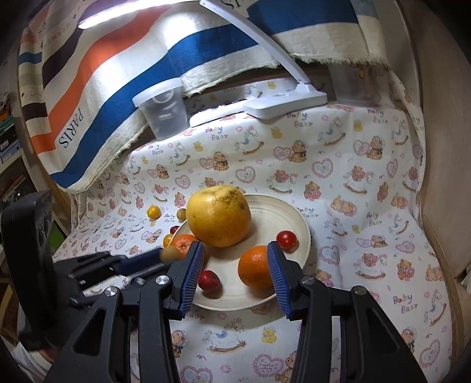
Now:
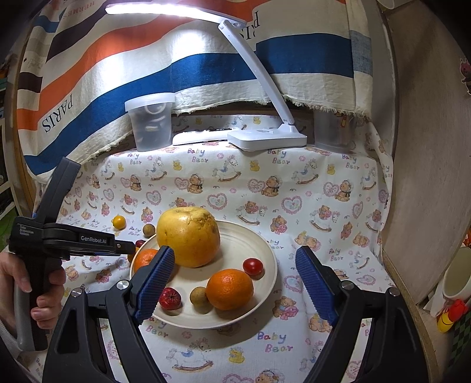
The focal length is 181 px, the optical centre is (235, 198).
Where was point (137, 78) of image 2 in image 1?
[139, 73]
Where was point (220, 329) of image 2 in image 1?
[254, 308]
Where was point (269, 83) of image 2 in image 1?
[272, 46]
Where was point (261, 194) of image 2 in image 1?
[289, 161]
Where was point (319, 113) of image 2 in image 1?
[334, 67]
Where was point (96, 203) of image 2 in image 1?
[129, 198]
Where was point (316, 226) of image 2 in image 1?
[351, 189]
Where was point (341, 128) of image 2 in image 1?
[361, 79]
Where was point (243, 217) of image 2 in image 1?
[274, 187]
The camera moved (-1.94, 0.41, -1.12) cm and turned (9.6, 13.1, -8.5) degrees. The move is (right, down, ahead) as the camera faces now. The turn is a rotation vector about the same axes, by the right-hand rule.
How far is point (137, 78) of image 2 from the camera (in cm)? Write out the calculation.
Match in image 1: (139, 73)
Lens distortion: too large to triangulate
Depth by eye ≈ 28.8 cm
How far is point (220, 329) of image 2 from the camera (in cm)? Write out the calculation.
Match in image 1: (254, 308)
Lens distortion: too large to triangulate
Depth by eye ≈ 15.9 cm
